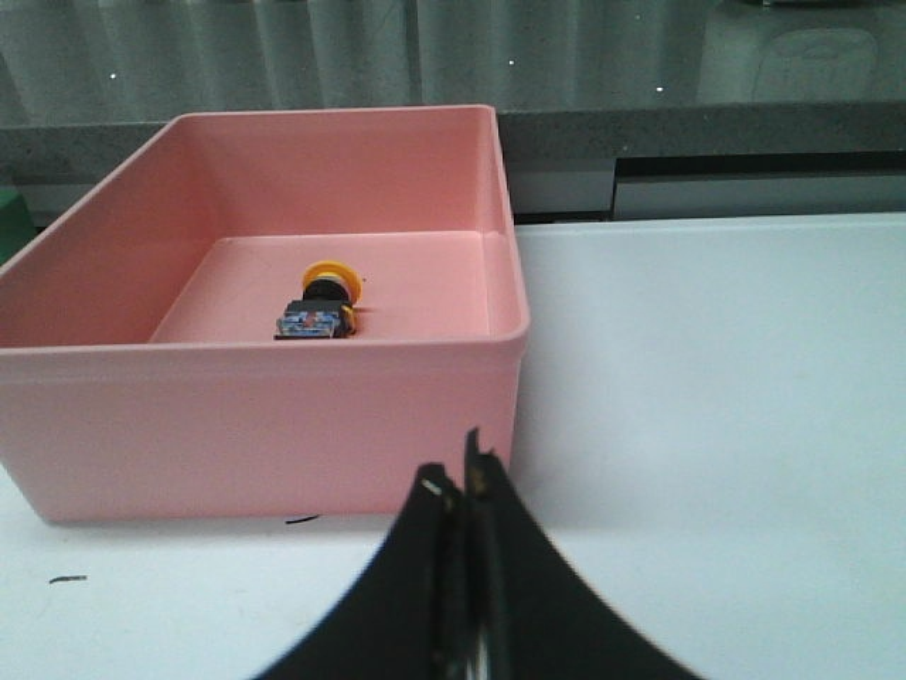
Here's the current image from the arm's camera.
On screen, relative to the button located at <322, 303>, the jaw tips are lower.
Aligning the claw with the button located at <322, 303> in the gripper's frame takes 0.08 m left and 0.07 m down.
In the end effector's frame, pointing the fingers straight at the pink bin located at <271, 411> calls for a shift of 0.08 m left and 0.06 m down.
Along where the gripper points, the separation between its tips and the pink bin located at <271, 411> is 0.16 m.
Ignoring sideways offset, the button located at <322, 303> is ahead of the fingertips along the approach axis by 0.30 m.
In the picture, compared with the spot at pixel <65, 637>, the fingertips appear higher.
